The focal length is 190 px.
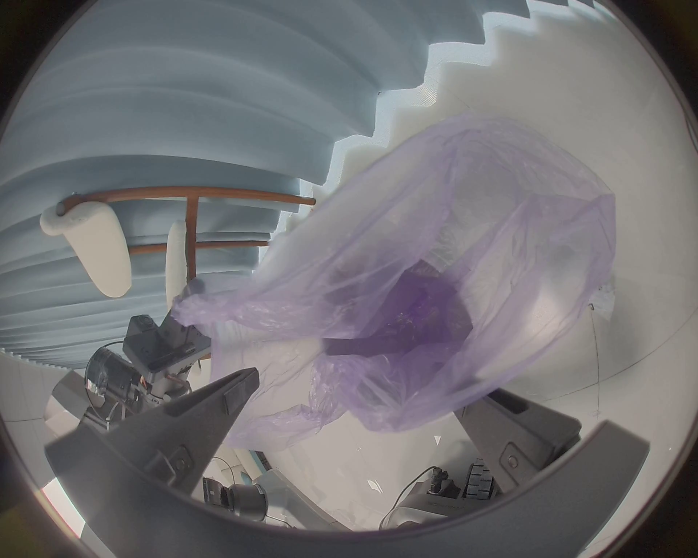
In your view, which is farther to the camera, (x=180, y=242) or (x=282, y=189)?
(x=282, y=189)

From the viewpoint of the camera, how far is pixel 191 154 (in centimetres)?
27.0

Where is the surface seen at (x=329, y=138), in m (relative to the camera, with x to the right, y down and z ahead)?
(-0.052, -0.408, 0.470)

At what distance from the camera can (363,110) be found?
358mm

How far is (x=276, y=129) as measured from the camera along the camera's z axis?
14.34 inches

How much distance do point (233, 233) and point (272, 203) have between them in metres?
0.259

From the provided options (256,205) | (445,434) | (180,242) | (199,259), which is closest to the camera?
(180,242)

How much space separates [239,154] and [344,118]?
24.9 cm

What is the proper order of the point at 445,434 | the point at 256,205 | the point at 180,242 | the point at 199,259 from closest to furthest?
1. the point at 180,242
2. the point at 445,434
3. the point at 256,205
4. the point at 199,259

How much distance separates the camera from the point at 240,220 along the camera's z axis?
2.117 feet

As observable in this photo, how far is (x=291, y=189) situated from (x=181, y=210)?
367 mm

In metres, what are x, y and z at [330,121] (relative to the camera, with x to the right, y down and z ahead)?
(-0.039, -0.367, 0.359)

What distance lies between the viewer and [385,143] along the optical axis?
414 millimetres

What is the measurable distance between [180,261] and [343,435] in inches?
33.70

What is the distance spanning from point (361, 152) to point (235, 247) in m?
0.661

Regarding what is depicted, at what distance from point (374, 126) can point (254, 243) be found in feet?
2.156

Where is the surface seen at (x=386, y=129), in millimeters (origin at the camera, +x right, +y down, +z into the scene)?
(100, -388, 403)

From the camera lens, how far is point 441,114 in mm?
308

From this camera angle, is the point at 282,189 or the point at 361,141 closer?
the point at 361,141

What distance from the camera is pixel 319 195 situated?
0.612 metres

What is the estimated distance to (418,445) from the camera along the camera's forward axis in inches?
17.01

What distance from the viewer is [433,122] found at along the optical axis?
324 millimetres

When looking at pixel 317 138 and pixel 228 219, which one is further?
pixel 228 219
